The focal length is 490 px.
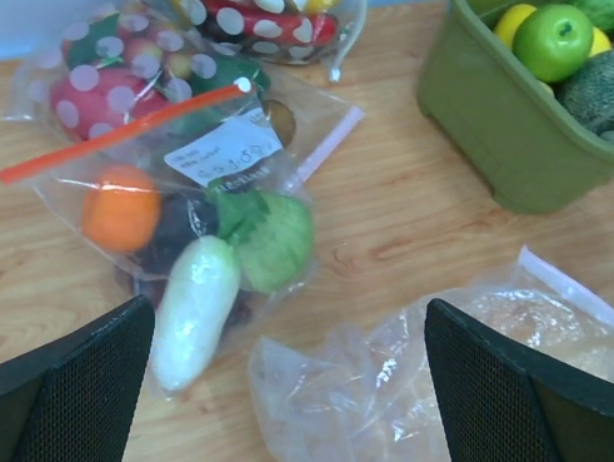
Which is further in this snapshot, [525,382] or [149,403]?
[149,403]

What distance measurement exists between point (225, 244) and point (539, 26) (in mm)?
401

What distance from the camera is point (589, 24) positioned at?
520 mm

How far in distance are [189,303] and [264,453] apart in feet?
0.557

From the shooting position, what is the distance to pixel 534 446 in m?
0.083

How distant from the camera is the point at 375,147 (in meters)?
0.586

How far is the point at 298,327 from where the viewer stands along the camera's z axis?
0.488 m

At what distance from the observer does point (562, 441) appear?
2.94 inches

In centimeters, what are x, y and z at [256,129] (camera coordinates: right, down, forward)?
(-4.8, -9.6, 46.3)

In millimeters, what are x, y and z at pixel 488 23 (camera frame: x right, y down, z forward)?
(227, -261, 620)

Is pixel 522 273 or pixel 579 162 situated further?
pixel 579 162

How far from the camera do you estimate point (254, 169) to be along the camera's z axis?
1.414 ft

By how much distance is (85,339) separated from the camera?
0.332ft

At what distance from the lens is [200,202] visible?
39.2 cm

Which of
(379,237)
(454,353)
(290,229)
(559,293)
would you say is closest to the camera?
(454,353)

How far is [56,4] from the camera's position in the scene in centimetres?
53.6

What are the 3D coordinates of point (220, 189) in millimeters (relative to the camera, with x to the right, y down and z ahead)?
(-69, -33, 391)

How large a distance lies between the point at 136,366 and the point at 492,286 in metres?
0.310

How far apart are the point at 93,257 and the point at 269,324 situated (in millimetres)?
191

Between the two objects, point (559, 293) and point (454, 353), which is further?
point (559, 293)

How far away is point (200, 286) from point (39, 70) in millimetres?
283

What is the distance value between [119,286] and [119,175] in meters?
0.134

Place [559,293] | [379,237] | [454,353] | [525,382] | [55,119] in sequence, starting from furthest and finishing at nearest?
[379,237] > [55,119] > [559,293] > [454,353] > [525,382]
